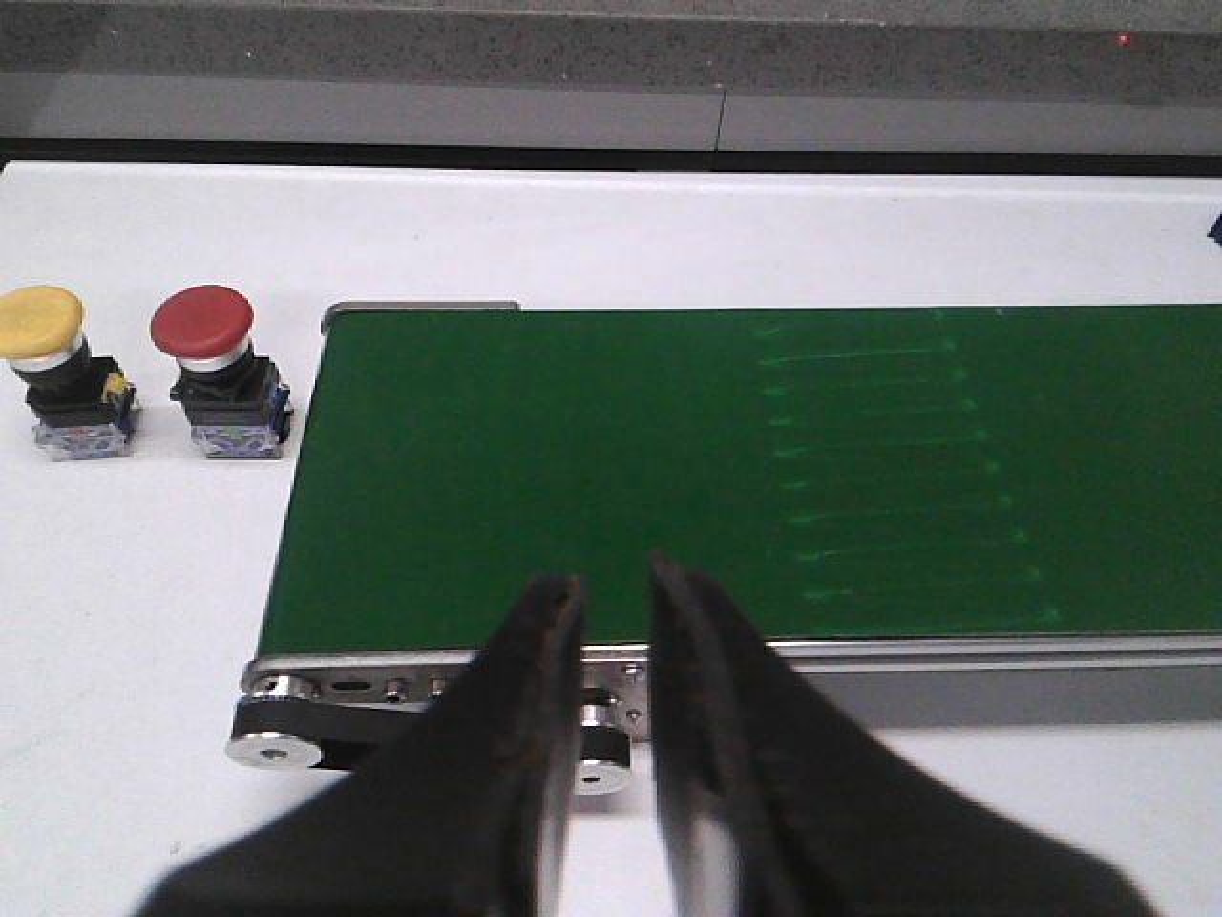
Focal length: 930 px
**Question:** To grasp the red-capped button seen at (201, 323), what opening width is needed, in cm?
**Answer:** 3.7

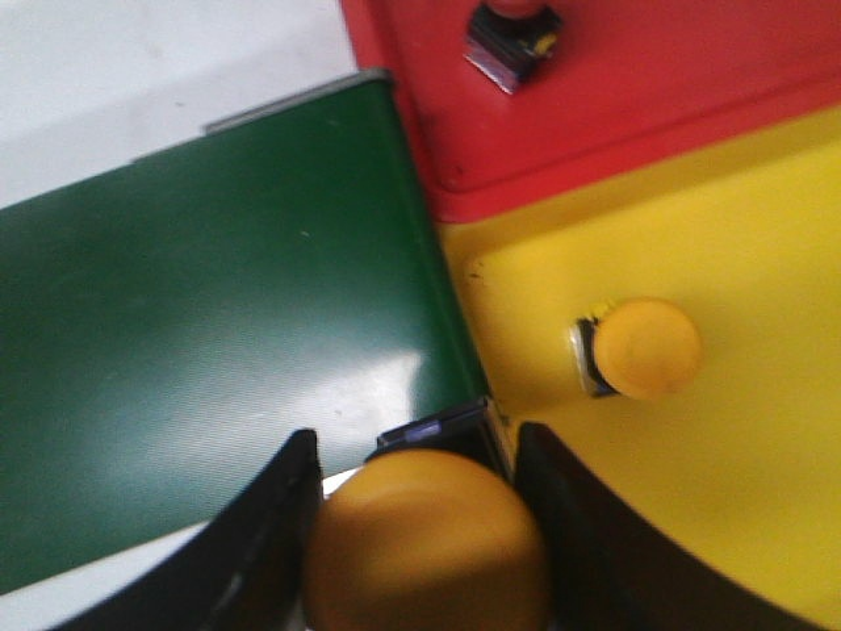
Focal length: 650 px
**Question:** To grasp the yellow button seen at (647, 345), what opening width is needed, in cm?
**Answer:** 3.7

